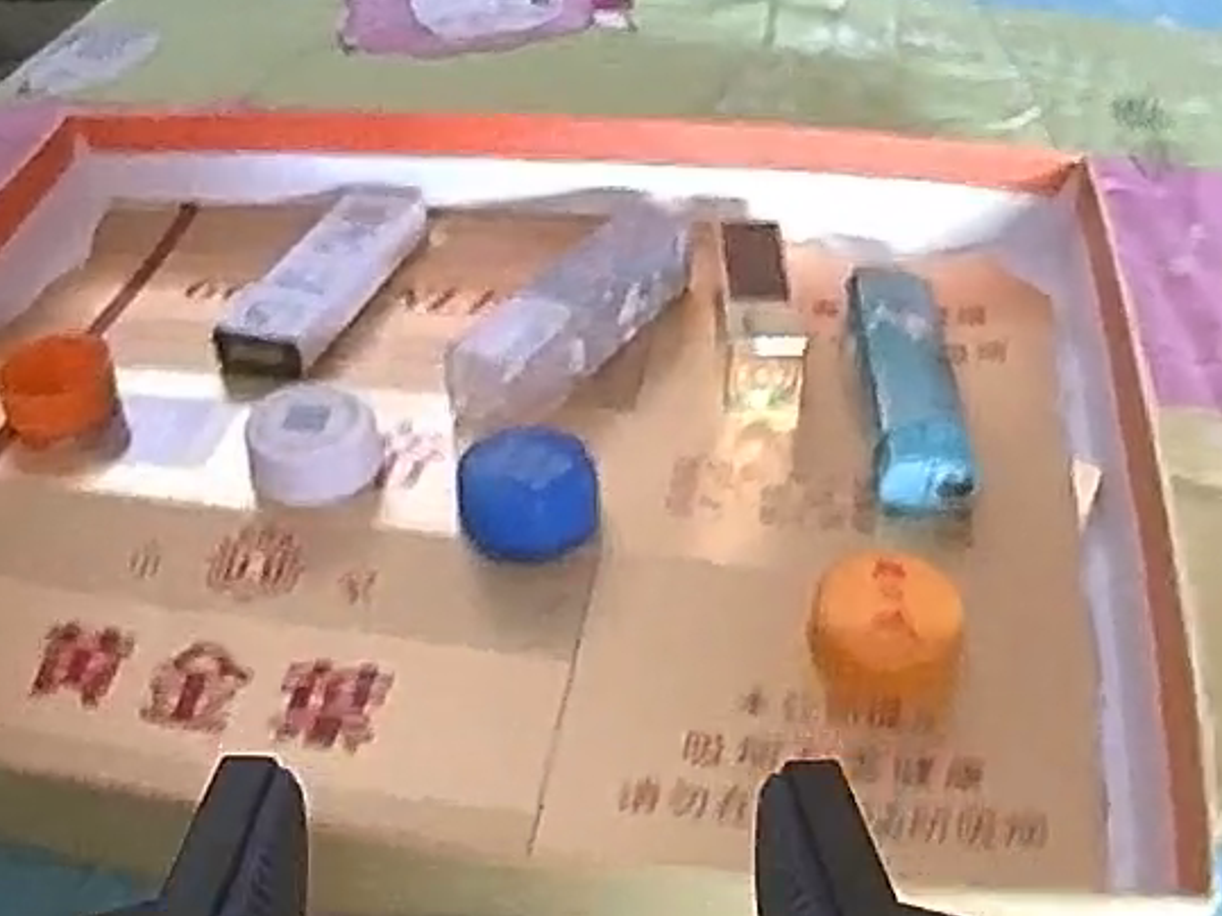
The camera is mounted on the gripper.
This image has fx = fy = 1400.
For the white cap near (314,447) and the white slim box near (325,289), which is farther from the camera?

The white slim box

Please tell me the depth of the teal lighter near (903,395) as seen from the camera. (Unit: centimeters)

Approx. 30.4 centimeters

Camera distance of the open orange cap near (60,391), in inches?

Approx. 12.7 inches

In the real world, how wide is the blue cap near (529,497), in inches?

Approx. 1.2 inches

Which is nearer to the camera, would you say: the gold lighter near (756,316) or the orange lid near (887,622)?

The orange lid

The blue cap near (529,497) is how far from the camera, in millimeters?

Approx. 281 millimeters

